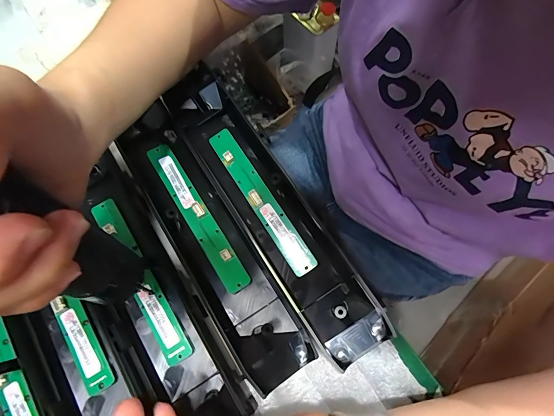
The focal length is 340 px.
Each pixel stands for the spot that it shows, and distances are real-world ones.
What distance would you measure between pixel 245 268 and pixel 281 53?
36.95 inches

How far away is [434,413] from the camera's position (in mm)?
196

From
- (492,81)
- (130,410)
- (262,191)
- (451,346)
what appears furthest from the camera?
(451,346)

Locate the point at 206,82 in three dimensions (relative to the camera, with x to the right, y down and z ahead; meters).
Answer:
(-0.064, -0.114, 0.304)

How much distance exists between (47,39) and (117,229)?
0.224 metres

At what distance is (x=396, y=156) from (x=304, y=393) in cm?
21.4

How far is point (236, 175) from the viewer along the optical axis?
0.278 metres

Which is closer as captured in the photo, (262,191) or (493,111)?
(493,111)

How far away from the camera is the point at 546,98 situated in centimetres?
18.6

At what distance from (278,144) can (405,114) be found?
26.1cm

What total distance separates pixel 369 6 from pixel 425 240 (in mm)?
250

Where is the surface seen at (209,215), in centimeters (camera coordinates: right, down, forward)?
(-5.4, 0.6, 26.8)

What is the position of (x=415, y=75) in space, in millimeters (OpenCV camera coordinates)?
(98, -94, 239)

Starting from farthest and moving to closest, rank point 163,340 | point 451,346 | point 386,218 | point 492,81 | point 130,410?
1. point 451,346
2. point 386,218
3. point 163,340
4. point 492,81
5. point 130,410

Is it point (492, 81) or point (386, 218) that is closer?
point (492, 81)

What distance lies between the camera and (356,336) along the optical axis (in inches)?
9.51

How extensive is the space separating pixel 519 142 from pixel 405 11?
110mm

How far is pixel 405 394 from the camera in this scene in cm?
23.9

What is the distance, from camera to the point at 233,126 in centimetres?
30.5

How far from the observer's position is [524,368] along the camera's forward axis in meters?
0.578

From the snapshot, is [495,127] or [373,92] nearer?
[495,127]

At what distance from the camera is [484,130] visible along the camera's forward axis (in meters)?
0.219

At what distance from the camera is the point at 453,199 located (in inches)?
11.16
